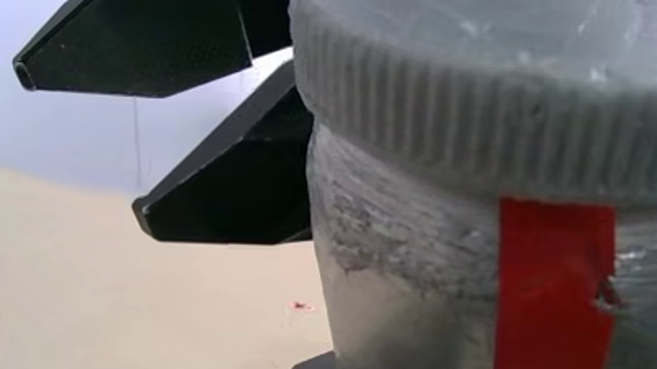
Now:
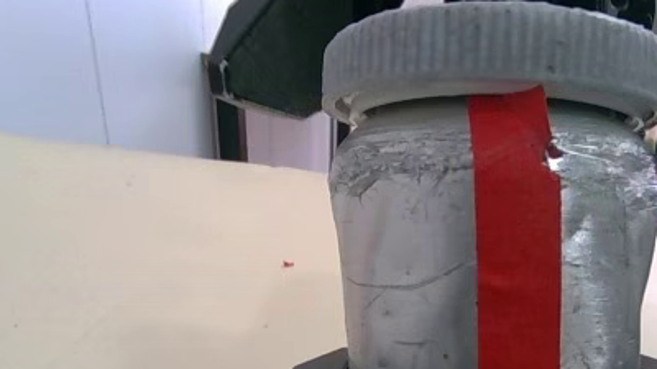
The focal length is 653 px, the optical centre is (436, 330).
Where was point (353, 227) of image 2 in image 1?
moved
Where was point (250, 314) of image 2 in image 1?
[277, 356]
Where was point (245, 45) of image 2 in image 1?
moved
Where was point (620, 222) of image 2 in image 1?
moved
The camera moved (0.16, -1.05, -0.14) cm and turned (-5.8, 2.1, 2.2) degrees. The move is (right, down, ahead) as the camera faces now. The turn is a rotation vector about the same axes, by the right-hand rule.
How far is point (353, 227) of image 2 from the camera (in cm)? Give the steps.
In image 1: it moved, so can't triangulate
Estimated depth ≈ 8.2 cm
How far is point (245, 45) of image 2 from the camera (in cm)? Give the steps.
In image 1: it moved, so can't triangulate
Estimated depth ≈ 11.8 cm
